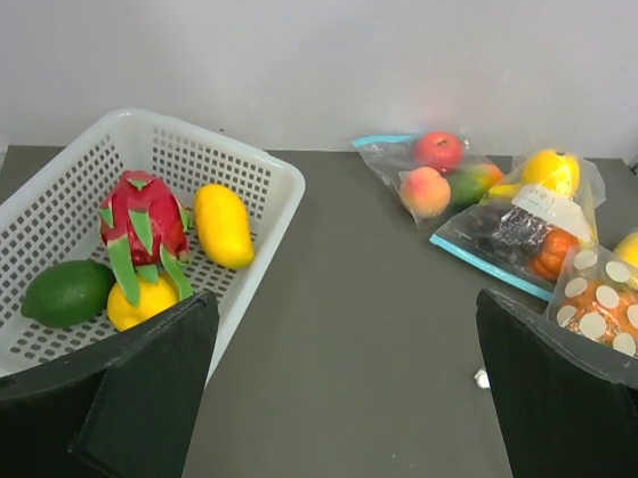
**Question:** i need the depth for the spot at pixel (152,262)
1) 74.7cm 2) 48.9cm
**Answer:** 2

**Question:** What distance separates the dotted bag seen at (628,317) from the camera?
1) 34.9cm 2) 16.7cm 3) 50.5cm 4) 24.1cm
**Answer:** 3

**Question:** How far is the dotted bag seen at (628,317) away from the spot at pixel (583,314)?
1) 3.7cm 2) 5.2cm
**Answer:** 2

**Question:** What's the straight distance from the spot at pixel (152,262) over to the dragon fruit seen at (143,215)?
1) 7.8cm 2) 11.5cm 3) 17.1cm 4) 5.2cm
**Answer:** 4

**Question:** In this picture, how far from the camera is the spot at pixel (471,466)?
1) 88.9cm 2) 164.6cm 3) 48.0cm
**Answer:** 3

